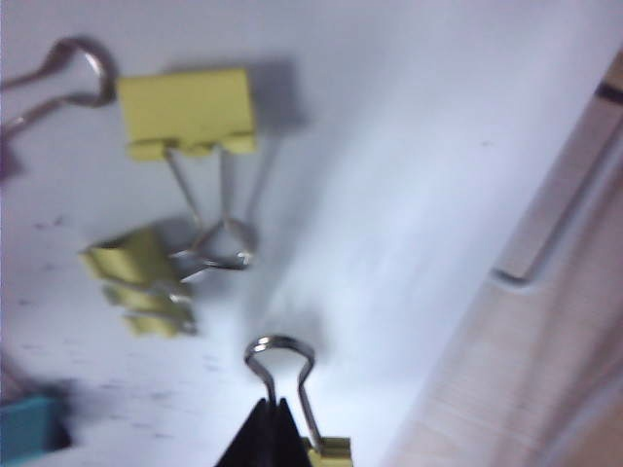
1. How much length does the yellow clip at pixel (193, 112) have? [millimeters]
approx. 27 mm
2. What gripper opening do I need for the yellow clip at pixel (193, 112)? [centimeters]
approx. 1.7 cm
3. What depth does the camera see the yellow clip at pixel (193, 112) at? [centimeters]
approx. 9.6 cm
